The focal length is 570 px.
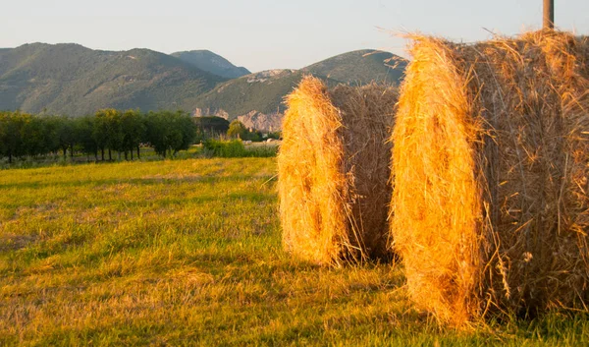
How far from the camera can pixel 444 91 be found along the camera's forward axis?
17.8 feet

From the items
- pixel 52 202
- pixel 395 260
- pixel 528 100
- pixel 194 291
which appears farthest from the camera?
pixel 52 202

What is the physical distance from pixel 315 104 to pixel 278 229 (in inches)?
139

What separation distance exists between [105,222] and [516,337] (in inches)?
361

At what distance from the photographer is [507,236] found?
5176 mm

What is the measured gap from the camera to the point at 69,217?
12.6 meters

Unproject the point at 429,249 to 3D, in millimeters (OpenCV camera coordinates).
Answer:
(1371, 768, 5785)

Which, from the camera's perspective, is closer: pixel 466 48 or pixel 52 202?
pixel 466 48

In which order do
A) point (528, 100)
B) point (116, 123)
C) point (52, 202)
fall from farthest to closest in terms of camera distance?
point (116, 123) > point (52, 202) > point (528, 100)

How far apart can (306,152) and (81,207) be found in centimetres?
827

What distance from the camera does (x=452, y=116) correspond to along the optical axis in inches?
209

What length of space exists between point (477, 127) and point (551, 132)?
71 cm

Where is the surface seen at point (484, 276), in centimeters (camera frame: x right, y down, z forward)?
(176, 96, 529)

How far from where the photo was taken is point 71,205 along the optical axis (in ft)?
48.4

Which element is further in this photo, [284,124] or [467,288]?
[284,124]

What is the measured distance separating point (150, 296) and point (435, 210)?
11.6 ft

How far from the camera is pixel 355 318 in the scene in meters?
5.92

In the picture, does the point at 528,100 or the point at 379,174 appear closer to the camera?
the point at 528,100

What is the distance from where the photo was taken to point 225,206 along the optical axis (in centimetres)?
1386

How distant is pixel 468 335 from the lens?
5348 millimetres

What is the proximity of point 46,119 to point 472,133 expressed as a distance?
170 feet

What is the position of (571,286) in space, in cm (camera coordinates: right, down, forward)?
(260, 106, 534)

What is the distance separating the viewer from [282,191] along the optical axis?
902 centimetres
